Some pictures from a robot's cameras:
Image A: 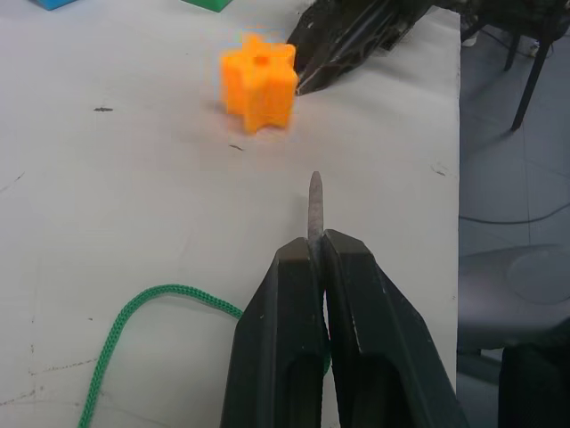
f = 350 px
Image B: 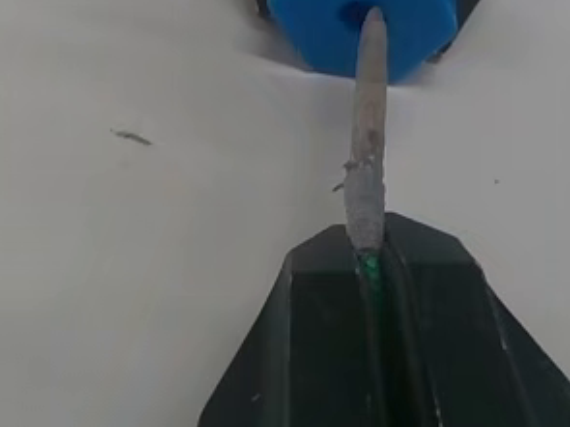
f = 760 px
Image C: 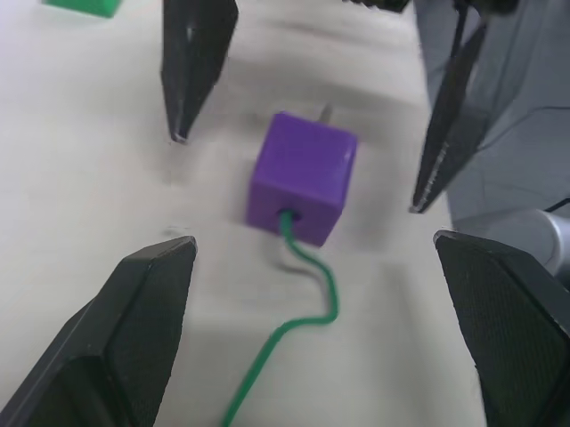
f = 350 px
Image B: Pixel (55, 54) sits 13.6 centimetres from the camera.
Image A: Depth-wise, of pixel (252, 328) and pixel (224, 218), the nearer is pixel (252, 328).
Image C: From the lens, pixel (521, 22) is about 9.1 centimetres away.
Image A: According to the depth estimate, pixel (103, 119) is 15.6 centimetres from the camera.
